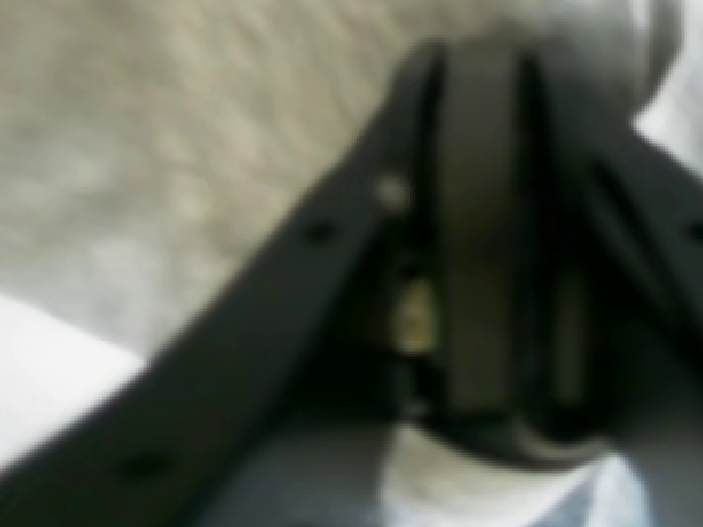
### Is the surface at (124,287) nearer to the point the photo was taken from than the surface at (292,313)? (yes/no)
no

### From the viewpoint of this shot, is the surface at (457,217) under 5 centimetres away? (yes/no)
no

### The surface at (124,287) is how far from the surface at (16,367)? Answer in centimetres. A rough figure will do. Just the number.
3

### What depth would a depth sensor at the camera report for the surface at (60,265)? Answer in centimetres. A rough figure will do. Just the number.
18

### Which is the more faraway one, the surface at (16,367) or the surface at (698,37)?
surface at (16,367)

